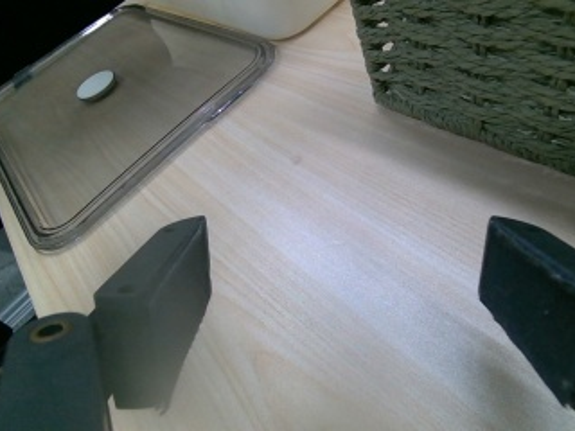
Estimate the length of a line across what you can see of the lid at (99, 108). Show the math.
True span ~ 20.5 cm
Edges: (6, 191), (198, 22)
Span in pixels = sqrt((198 - 6)**2 + (191 - 22)**2) = 256 px
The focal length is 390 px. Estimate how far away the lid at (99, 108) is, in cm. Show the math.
Depth = focal length * true span / span in pixels = 390 * 20.5 / 256 = 31.2 cm
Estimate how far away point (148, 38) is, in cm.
36.6
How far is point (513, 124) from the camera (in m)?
0.150
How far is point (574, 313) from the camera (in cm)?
6.7
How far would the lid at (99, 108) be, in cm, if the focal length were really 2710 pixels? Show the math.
Depth = focal length * true span / span in pixels = 2710 * 20.5 / 256 = 217.0 cm
